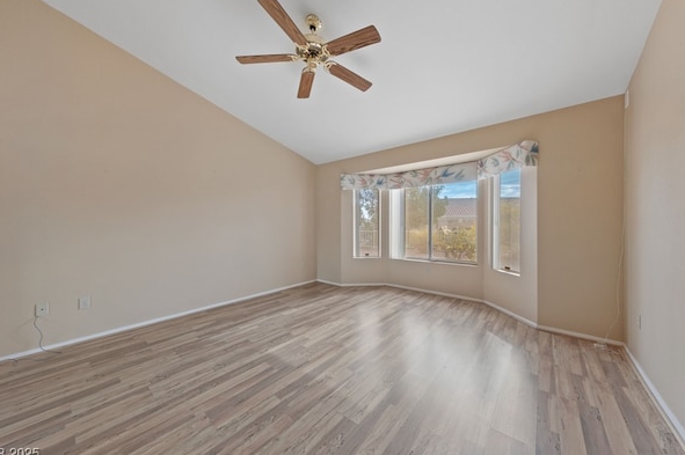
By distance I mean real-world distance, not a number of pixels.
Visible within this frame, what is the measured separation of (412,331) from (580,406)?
4.53 ft

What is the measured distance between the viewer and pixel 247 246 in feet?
13.4

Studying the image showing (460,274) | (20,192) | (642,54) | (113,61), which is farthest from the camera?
(460,274)

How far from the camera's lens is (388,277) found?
475 cm

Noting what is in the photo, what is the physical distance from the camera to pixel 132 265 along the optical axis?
3.02 meters

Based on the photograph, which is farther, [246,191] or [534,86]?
[246,191]

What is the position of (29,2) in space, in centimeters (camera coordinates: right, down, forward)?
(-292, -210, 239)

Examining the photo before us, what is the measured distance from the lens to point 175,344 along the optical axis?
102 inches

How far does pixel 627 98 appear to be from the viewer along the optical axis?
7.45 ft

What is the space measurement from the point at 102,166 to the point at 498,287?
194 inches

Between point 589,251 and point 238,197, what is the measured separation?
14.2 ft

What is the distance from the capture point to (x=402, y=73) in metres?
2.55

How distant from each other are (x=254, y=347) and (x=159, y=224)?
199 cm

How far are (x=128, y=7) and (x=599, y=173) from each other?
4793mm

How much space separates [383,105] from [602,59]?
1.94 meters

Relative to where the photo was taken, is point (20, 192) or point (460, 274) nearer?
point (20, 192)

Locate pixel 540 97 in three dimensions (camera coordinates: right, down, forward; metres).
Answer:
(2.01, -1.32, 2.54)

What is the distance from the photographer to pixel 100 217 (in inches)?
110

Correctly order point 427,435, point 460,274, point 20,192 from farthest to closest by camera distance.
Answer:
point 460,274 > point 20,192 > point 427,435

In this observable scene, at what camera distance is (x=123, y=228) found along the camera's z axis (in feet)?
9.69

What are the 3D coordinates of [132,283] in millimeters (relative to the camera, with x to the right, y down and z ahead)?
(-2415, 637, 3018)

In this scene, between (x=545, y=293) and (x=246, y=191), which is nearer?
(x=545, y=293)

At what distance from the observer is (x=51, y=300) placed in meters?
2.55
